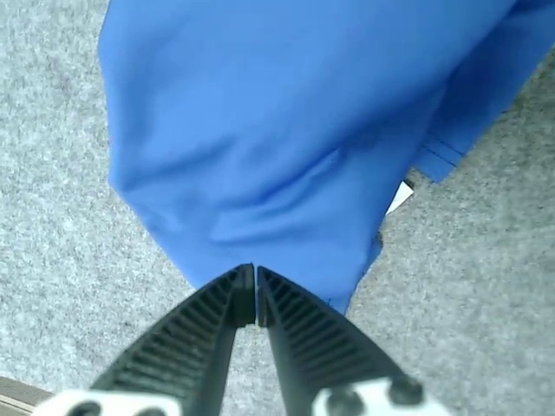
Q1. Depth estimate for the blue shirt near (286, 121), please. Tell me briefly.
A1. The blue shirt near (286, 121) sits about 17.8 cm away.

Q2. Of the two, the spot at pixel (322, 57) and the spot at pixel (464, 237), which one is farther back? Tell me briefly.
A2. The spot at pixel (464, 237) is more distant.

Q3. Tell me the distance from the camera to the spot at pixel (334, 256). Tell me briefly.
A3. It's 21.1 cm away.

Q4. Find the depth of the spot at pixel (505, 69). Tell me briefly.
A4. It's 18.2 cm away.

Q5. Compute the depth of the spot at pixel (271, 158) in camera coordinates. Tell me briefly.
A5. The spot at pixel (271, 158) sits about 18.8 cm away.

Q6. i need the depth for the spot at pixel (310, 57)
Tell me briefly.
A6. That's 16.6 cm.

